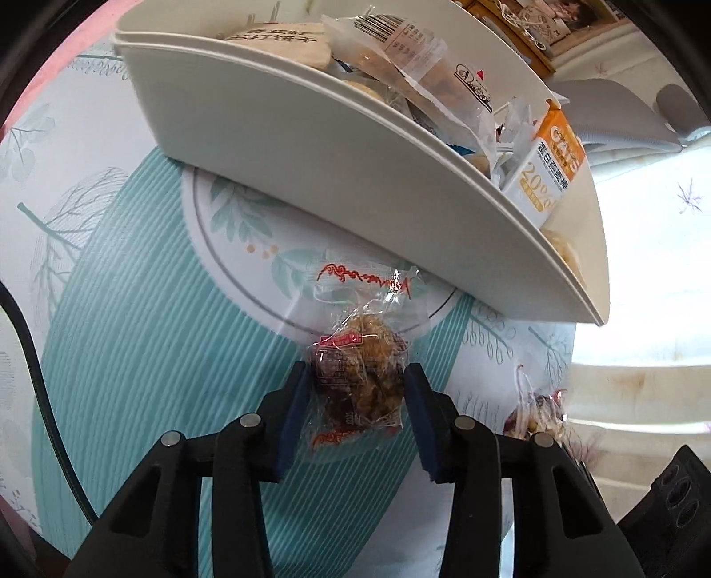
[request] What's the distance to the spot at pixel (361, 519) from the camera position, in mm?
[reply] 124mm
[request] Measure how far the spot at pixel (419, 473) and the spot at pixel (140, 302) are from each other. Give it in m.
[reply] 0.18m
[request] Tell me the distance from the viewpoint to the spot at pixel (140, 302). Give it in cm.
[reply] 9cm
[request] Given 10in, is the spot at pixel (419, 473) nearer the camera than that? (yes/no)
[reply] yes
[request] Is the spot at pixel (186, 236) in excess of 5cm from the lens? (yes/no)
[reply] yes
